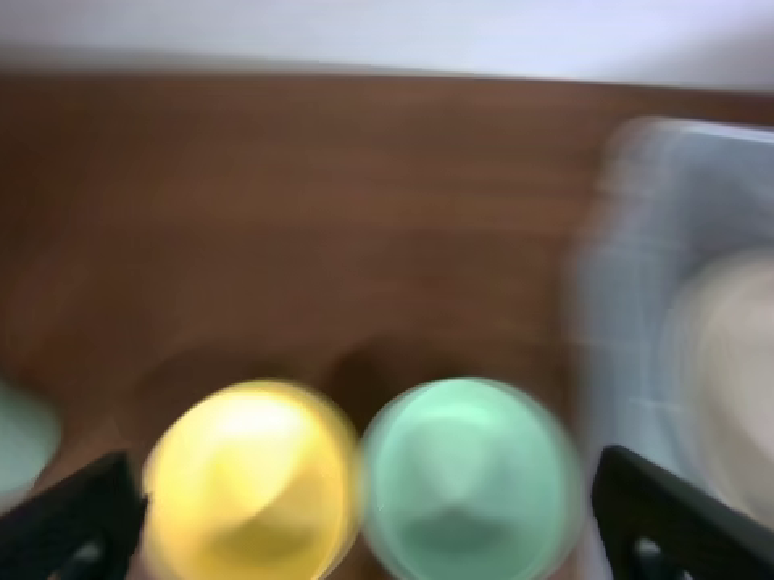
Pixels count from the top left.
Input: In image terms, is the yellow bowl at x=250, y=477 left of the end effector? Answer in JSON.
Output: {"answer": true}
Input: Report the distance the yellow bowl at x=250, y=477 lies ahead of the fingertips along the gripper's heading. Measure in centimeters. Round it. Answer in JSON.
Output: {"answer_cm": 18}
